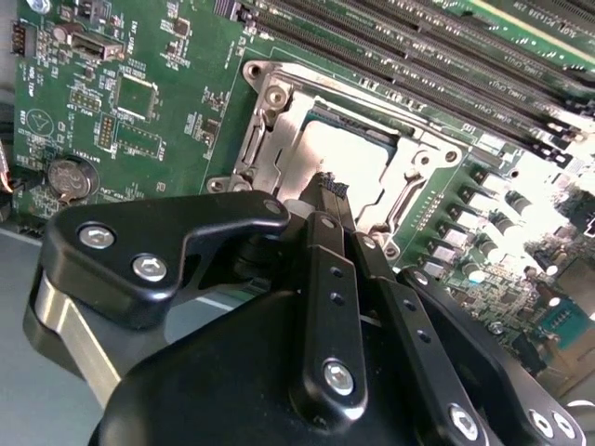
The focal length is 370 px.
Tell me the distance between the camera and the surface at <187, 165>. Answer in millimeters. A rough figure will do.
174 millimetres
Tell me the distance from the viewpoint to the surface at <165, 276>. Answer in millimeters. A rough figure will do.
73 millimetres
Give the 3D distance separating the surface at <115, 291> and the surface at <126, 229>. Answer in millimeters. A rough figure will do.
17 millimetres
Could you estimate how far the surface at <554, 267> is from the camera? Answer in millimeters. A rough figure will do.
178 millimetres
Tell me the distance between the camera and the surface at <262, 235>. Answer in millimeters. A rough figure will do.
111 millimetres
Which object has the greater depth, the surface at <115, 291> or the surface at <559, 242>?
The surface at <559, 242>
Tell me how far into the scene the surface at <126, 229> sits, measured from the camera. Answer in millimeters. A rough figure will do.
79 millimetres
